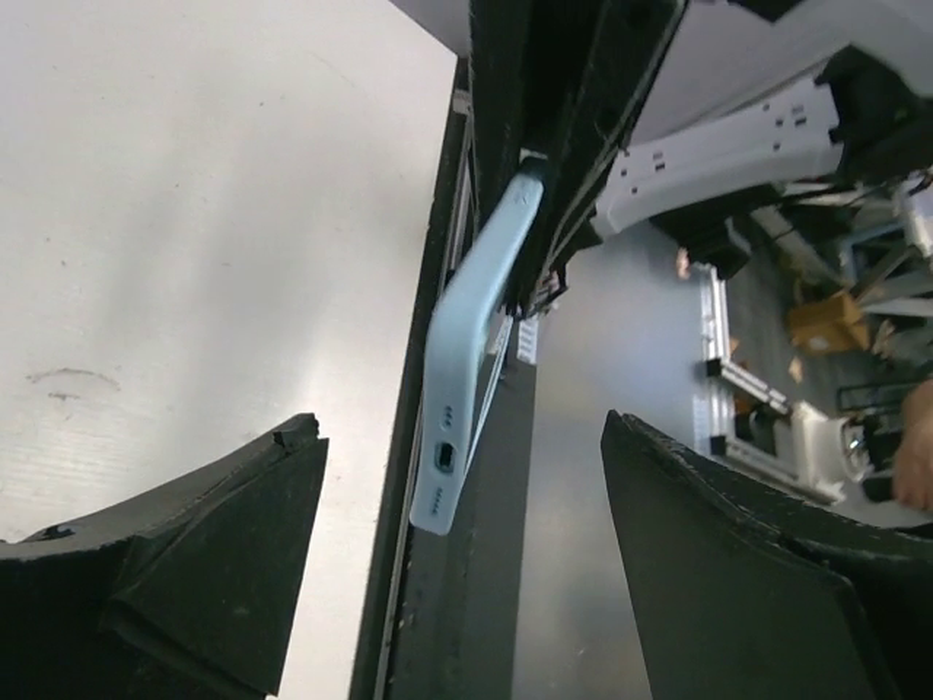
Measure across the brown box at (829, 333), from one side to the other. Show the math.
Physical size ≈ 28.6 cm
Edges: (818, 302), (836, 352)
Size in the image = √((836 − 818)² + (352 − 302)²) = 53 px
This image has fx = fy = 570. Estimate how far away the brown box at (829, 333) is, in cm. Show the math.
Depth = focal length × physical size / size in the image = 570 × 28.6 / 53 = 307.6 cm
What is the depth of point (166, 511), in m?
0.082
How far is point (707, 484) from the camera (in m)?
0.093
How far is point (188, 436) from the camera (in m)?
0.385
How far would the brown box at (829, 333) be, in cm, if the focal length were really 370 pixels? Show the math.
Depth = focal length × physical size / size in the image = 370 × 28.6 / 53 = 199.7 cm
